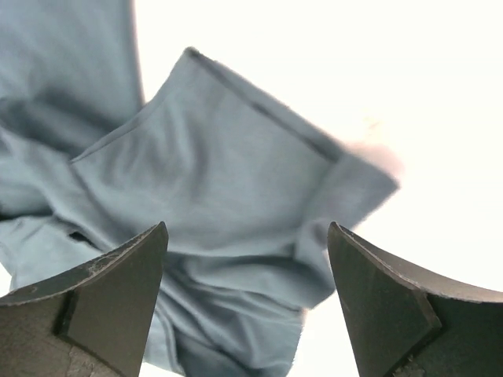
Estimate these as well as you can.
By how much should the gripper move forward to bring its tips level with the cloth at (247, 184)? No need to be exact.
2 in
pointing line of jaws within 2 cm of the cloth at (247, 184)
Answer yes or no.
no
